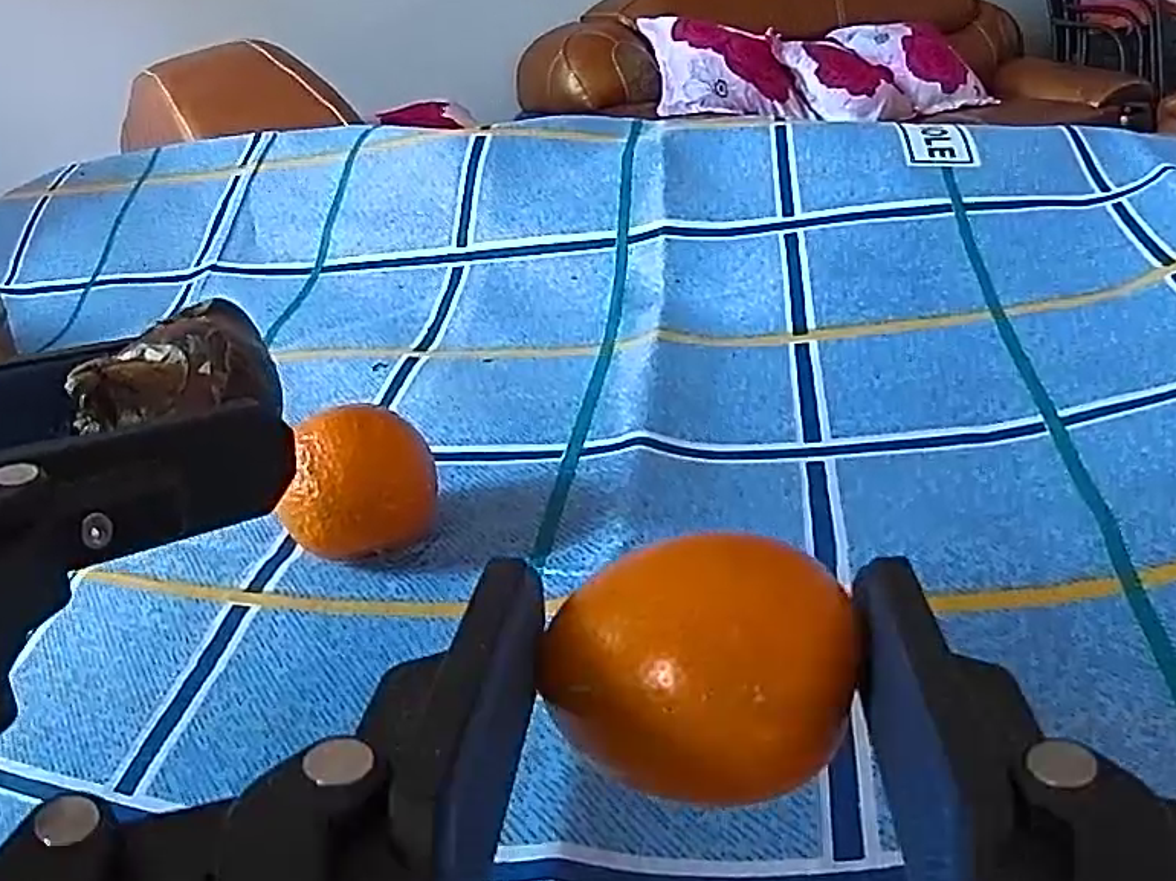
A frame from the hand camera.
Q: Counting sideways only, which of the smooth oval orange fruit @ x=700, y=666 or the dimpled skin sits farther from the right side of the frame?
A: the dimpled skin
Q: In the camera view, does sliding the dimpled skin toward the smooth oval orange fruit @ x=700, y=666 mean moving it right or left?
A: right
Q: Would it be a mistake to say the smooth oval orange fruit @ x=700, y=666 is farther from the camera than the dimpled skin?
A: yes
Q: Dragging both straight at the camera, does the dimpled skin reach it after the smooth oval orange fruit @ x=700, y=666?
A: yes
